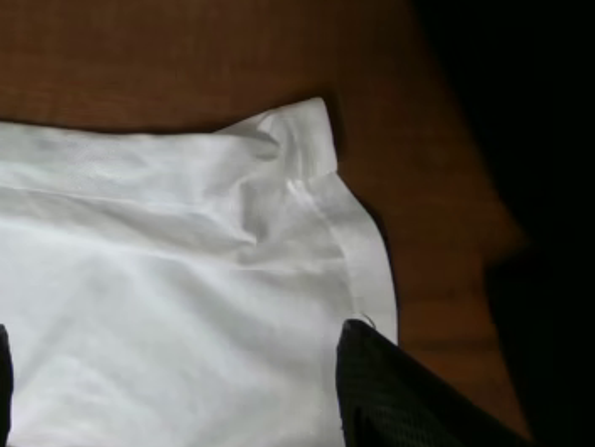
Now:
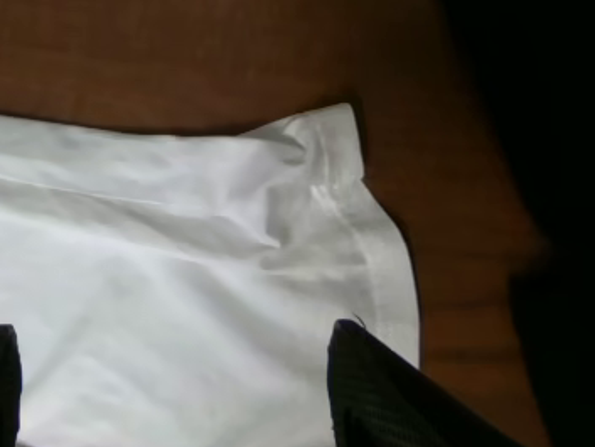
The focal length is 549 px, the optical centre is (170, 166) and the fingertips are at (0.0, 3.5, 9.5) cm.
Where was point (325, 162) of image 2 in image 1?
[299, 156]
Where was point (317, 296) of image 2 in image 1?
[295, 289]
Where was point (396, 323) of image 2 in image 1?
[374, 314]
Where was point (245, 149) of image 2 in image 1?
[220, 145]
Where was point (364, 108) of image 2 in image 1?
[338, 102]
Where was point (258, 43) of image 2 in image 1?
[232, 40]
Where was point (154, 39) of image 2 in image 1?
[129, 39]
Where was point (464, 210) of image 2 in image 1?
[439, 200]
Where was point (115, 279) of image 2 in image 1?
[95, 278]
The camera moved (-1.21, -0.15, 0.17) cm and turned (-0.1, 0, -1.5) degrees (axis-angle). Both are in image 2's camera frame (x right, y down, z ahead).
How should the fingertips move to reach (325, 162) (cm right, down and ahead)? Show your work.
In image 1: (299, 156)
Lens distortion: small
Corrected for the turn = (299, 156) rotated by (0.1, 0, 1.5) degrees = (299, 158)
Shift in x = 299 - 325 = -26 px
Pixels from centre = 299 - 170 = 129 px
Depth = (focal length × move right - pixels from centre × move ahead) / shift = (549 × (-1.21) - 129 × 0.17) / (-26) = (-664.29 - 21.93) / (-26) = -686.22 / (-26) = 26.4 cm
Right of the camera = (x - centre x) × depth / focal length = (325 - 170) × 26.4 / 549 = 7.5 cm
Down from the camera = (y - centre y) × depth / focal length = (162 - 166) × 26.4 / 549 = -0.2 cm
From the fingertips = (right, down, depth) - fingertips = (7.5, -0.2, 26.4) - (0.0, 3.5, 9.5) = (7.5, -3.7, 16.9) cm
Between the fingers? no
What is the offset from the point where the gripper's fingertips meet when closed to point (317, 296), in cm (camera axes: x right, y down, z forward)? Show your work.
In image 1: (295, 289)
Lens distortion: small
Corrected for the turn = (295, 289) rotated by (0.1, 0, 1.5) degrees = (292, 291)
Shift in x = 292 - 317 = -25 px
Pixels from centre = 292 - 170 = 122 px
Depth = (focal length × move right - pixels from centre × move ahead) / shift = (549 × (-1.21) - 122 × 0.17) / (-25) = (-664.29 - 20.74) / (-25) = -685.03 / (-25) = 27.4 cm
Right of the camera = (x - centre x) × depth / focal length = (317 - 170) × 27.4 / 549 = 7.3 cm
Down from the camera = (y - centre y) × depth / focal length = (296 - 166) × 27.4 / 549 = 6.5 cm
From the fingertips = (right, down, depth) - fingertips = (7.3, 6.5, 27.4) - (0.0, 3.5, 9.5) = (7.3, 3.0, 17.9) cm
Between the fingers? no
